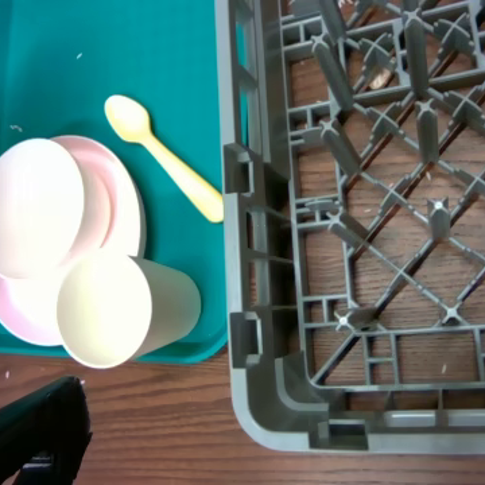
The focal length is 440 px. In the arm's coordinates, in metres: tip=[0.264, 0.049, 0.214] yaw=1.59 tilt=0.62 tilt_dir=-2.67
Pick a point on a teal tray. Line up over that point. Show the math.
Teal tray: pixel (143, 41)
Going straight down, the gripper lands at: (388, 331)
Error right in the picture: about -0.220 m
Error up in the picture: about 0.256 m
Picture right, in the arm's axes = (cos(yaw), sin(yaw)) = (cos(1.59), sin(1.59)) = (-0.019, 1.000)
Picture up, in the arm's axes = (-sin(yaw), cos(yaw)) = (-1.000, -0.019)
Move = error right * picture right + error up * picture up = -0.220 * (-0.019, 1.000) + 0.256 * (-1.000, -0.019) = (-0.252, -0.225) m
Target = tip + move = (0.264, 0.049) + (-0.252, -0.225) = (0.012, -0.176) m
Length of the move = sqrt((-0.252)^2 + (-0.225)^2) = 0.338 m
Lined up before moving (within 0.02 m)? 0.338 >= 0.02, so no
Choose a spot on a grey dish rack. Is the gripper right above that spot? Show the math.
Grey dish rack: pixel (299, 411)
Going straight down, the gripper lands at: (388, 331)
Error right in the picture: about -0.046 m
Error up in the picture: about -0.044 m
Picture right, in the arm's axes = (cos(yaw), sin(yaw)) = (cos(1.59), sin(1.59)) = (-0.019, 1.000)
Picture up, in the arm's axes = (-sin(yaw), cos(yaw)) = (-1.000, -0.019)
Move = error right * picture right + error up * picture up = -0.046 * (-0.019, 1.000) + (-0.044) * (-1.000, -0.019) = (0.045, -0.045) m
Target = tip + move = (0.264, 0.049) + (0.045, -0.045) = (0.309, 0.004) m
Length of the move = sqrt(0.045^2 + (-0.045)^2) = 0.064 m
Lined up (within 0.02 m)? 0.064 >= 0.02, so no
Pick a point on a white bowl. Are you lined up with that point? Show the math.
White bowl: pixel (42, 209)
Going straight down, the gripper lands at: (388, 331)
Error right in the picture: about -0.269 m
Error up in the picture: about 0.090 m
Picture right, in the arm's axes = (cos(yaw), sin(yaw)) = (cos(1.59), sin(1.59)) = (-0.019, 1.000)
Picture up, in the arm's axes = (-sin(yaw), cos(yaw)) = (-1.000, -0.019)
Move = error right * picture right + error up * picture up = -0.269 * (-0.019, 1.000) + 0.090 * (-1.000, -0.019) = (-0.085, -0.271) m
Target = tip + move = (0.264, 0.049) + (-0.085, -0.271) = (0.179, -0.222) m
Length of the move = sqrt((-0.085)^2 + (-0.271)^2) = 0.284 m
Lined up (within 0.02 m)? 0.284 >= 0.02, so no
